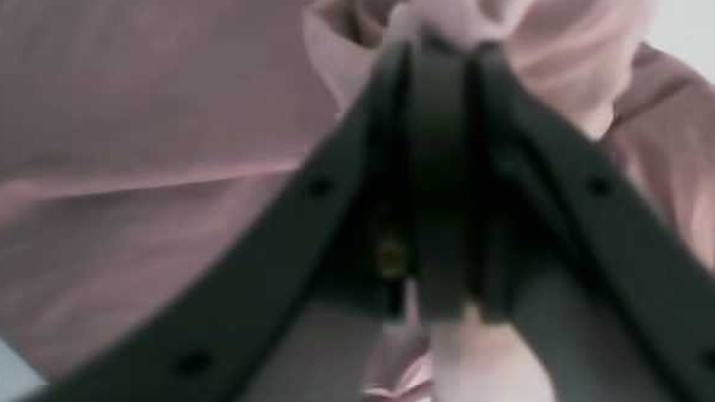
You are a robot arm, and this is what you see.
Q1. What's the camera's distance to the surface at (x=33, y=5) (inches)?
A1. 16.3in

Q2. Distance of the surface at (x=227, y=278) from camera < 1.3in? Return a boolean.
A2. False

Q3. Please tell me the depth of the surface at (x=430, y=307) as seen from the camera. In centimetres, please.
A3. 10.3cm

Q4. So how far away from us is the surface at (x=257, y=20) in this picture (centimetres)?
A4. 38.3cm

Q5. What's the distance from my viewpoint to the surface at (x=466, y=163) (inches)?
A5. 3.6in

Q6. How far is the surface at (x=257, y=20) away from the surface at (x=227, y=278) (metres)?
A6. 0.332m

